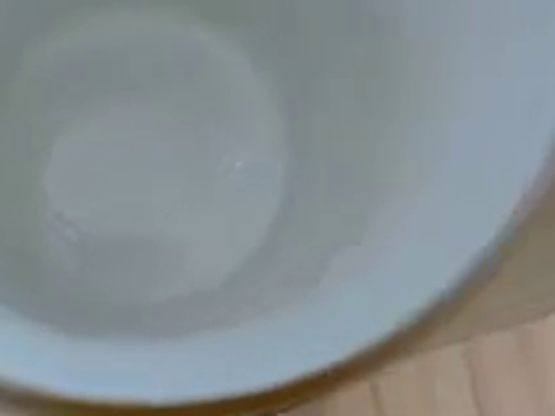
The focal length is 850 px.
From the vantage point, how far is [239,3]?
106mm

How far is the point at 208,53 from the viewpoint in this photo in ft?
0.361

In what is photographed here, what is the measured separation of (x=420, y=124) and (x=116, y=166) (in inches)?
1.51

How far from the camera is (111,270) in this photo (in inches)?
4.10

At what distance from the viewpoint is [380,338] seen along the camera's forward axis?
72 mm

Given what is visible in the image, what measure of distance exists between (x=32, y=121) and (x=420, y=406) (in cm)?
28.3

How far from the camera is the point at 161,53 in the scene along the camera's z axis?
0.360ft

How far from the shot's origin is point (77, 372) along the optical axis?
0.219 feet

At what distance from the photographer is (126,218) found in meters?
0.107

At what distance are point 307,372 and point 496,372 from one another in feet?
1.026

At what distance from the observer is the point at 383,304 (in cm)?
7.4

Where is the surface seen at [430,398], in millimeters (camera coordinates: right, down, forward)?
(61, 79, 359)

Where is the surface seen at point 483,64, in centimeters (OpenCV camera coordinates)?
(1.9, -1.4, 9.0)

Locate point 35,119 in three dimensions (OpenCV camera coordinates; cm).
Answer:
(-3.1, -1.1, 10.6)

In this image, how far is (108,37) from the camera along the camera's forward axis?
0.355 feet
